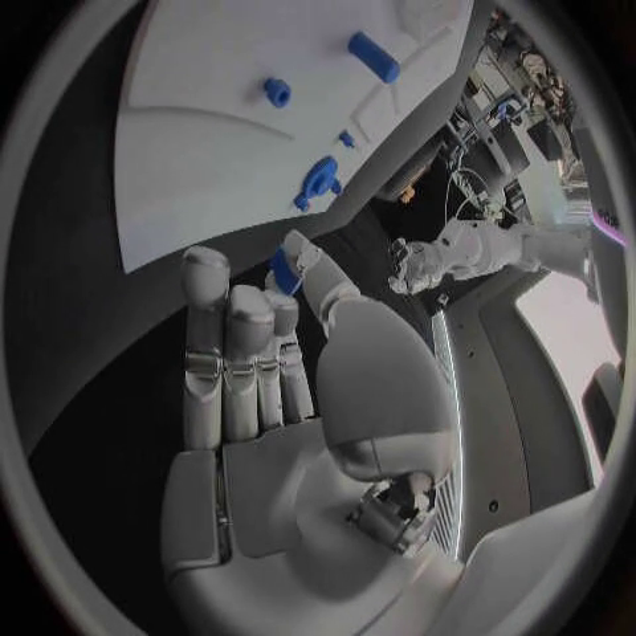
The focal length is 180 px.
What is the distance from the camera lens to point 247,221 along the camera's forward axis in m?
0.205

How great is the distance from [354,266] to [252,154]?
49.15 inches

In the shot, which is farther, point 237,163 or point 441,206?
point 441,206

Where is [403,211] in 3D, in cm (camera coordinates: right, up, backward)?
(130.1, 123.1, -219.6)

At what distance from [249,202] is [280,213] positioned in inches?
3.18

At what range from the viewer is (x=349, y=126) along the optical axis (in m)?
0.173

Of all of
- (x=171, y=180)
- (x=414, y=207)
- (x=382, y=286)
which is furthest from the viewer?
(x=414, y=207)

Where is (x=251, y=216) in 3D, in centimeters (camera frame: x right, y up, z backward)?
(-7.7, 10.2, -20.2)

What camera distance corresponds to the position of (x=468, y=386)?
149.0cm

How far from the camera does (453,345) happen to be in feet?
6.273

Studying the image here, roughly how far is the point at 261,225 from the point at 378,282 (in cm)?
141.4

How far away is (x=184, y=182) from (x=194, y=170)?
0.010 m

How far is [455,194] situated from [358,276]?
2.048 metres

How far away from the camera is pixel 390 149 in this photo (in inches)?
13.19

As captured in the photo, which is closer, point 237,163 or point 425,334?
point 237,163

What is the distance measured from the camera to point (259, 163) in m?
0.140

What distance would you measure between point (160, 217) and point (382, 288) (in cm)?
160.1

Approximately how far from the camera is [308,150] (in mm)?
170

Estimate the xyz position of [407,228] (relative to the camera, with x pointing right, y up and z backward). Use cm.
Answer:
(137.8, 104.8, -226.3)

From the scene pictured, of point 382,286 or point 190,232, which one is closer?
point 190,232

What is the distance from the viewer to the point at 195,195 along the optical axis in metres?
0.114

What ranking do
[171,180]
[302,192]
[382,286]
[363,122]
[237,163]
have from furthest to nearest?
[382,286], [302,192], [363,122], [237,163], [171,180]

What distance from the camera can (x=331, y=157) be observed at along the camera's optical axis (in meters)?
0.209
